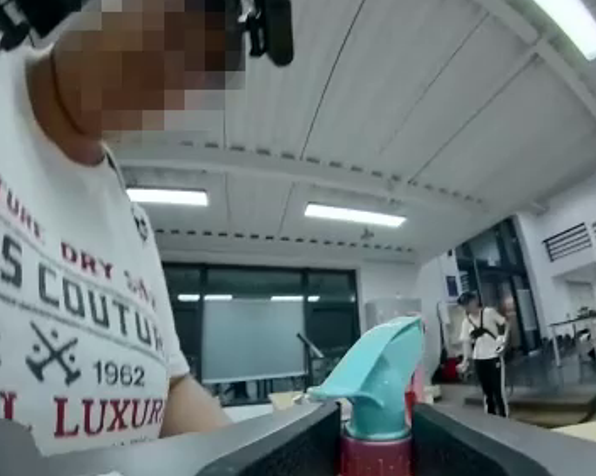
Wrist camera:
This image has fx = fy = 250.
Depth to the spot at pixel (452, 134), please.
2.068 m.
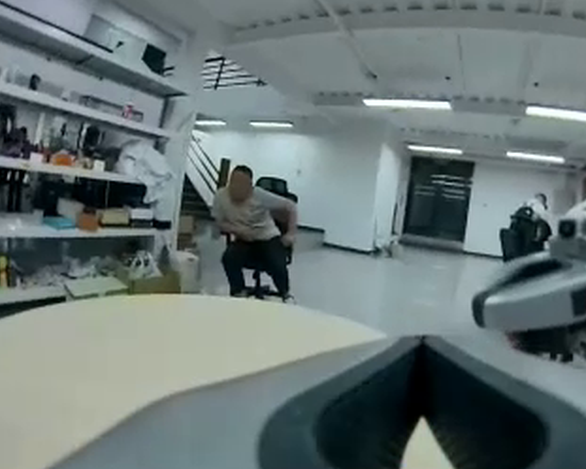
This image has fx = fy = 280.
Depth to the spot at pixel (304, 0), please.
2.298 m.
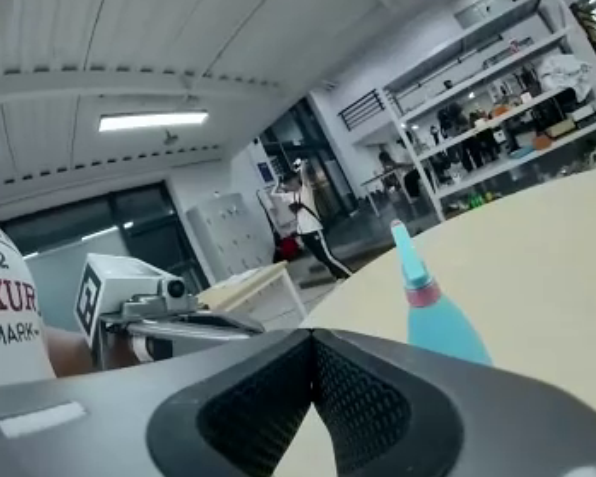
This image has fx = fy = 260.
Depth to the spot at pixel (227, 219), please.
4.045 m.
